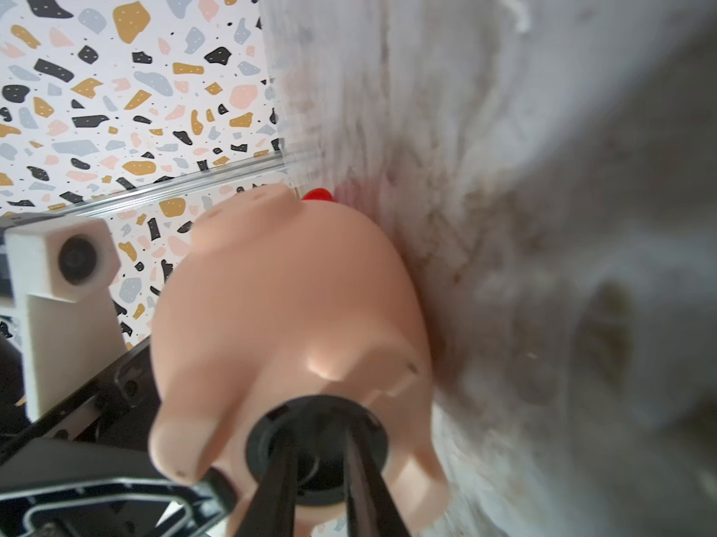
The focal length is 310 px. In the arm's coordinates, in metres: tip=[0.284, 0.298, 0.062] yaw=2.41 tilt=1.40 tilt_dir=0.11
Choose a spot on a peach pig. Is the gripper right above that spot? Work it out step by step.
Peach pig: pixel (292, 307)
Spot straight below the gripper: (322, 445)
Gap right in the image ~ -0.038 m
Gap up in the image ~ 0.024 m
Image right, in the arm's axes = (cos(yaw), sin(yaw)) = (cos(2.41), sin(2.41)) = (-0.744, 0.668)
Image up, in the arm's axes = (-sin(yaw), cos(yaw)) = (-0.668, -0.744)
Move = gap right * image right + gap up * image up = -0.038 * (-0.744, 0.668) + 0.024 * (-0.668, -0.744) = (0.012, -0.043) m
Goal = tip + move = (0.284, 0.298) + (0.012, -0.043) = (0.296, 0.255) m
Length of the move = sqrt(0.012**2 + (-0.043)**2) = 0.045 m
Lined up (within 0.02 m)? 0.045 >= 0.02, so no
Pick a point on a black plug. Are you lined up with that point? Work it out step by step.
Black plug: pixel (316, 444)
Spot straight below the gripper: (322, 445)
Gap right in the image ~ -0.002 m
Gap up in the image ~ 0.006 m
Image right, in the arm's axes = (cos(yaw), sin(yaw)) = (cos(2.41), sin(2.41)) = (-0.744, 0.668)
Image up, in the arm's axes = (-sin(yaw), cos(yaw)) = (-0.668, -0.744)
Move = gap right * image right + gap up * image up = -0.002 * (-0.744, 0.668) + 0.006 * (-0.668, -0.744) = (-0.003, -0.006) m
Goal = tip + move = (0.284, 0.298) + (-0.003, -0.006) = (0.281, 0.292) m
Length of the move = sqrt((-0.003)**2 + (-0.006)**2) = 0.007 m
Lined up (within 0.02 m)? 0.007 < 0.02, so yes
